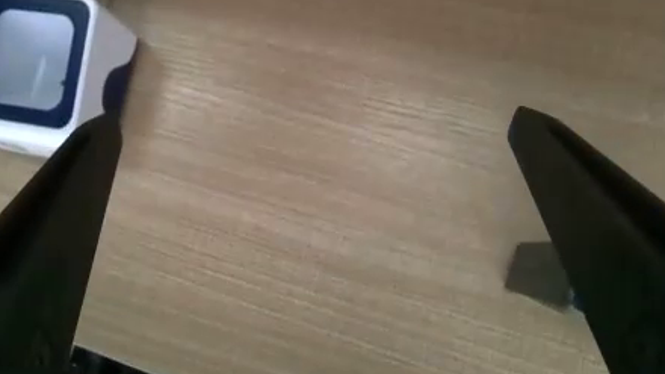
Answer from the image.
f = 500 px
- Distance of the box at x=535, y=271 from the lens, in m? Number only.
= 0.343
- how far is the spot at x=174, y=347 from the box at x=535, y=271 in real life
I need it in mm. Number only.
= 245
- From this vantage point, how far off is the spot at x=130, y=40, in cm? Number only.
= 36.1
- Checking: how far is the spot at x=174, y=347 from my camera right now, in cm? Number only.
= 33.4
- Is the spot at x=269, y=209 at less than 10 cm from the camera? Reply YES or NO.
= NO
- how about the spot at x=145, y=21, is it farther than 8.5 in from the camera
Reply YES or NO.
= YES
